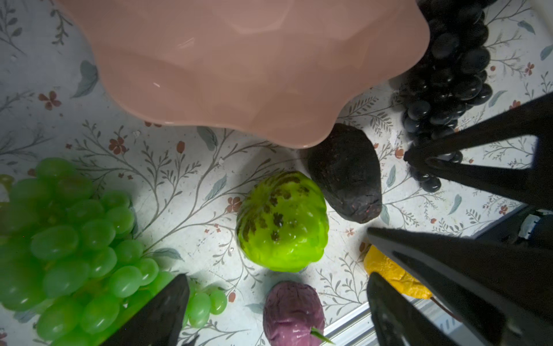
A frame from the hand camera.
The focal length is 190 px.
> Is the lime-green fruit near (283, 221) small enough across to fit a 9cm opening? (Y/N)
Y
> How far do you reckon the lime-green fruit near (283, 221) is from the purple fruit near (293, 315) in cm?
Roughly 9cm
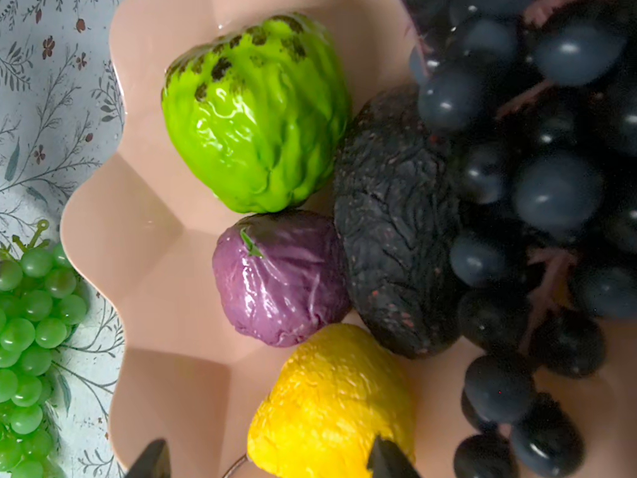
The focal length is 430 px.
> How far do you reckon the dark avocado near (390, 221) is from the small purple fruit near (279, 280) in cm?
Roughly 4cm
